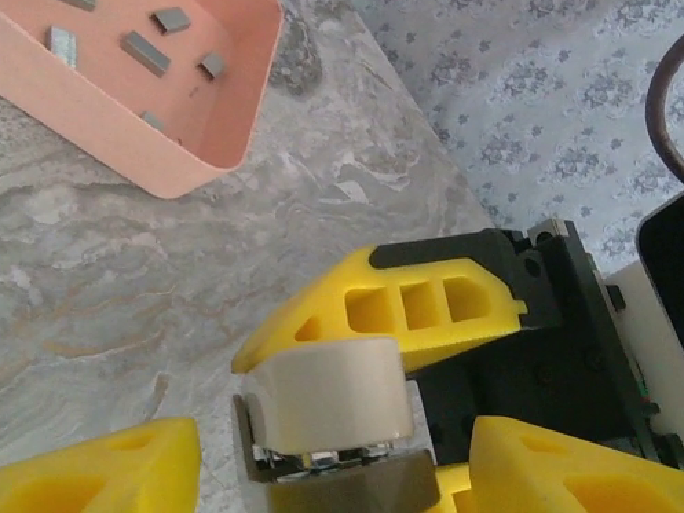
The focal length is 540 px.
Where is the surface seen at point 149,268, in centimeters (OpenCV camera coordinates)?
(-8.9, 0.6, 24.6)

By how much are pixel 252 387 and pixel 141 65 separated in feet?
0.83

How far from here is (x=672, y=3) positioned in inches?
20.41

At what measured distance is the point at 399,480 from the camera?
0.08 meters

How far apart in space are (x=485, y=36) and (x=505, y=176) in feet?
0.54

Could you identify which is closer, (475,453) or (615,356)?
(475,453)

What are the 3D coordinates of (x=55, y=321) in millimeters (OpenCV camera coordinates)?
(-110, 25, 204)

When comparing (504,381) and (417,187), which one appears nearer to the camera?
(504,381)

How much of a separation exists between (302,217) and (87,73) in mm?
150

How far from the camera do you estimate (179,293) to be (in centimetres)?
25.4

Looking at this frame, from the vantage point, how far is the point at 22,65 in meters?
0.20

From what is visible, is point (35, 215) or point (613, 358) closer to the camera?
point (613, 358)

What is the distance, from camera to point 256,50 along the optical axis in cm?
33.5

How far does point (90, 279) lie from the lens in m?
0.22

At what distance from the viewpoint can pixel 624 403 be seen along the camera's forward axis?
127mm

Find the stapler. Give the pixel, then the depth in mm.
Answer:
[328,395], 83 mm

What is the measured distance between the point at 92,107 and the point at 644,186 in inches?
23.07

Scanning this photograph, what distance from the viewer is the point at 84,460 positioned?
2.86 inches
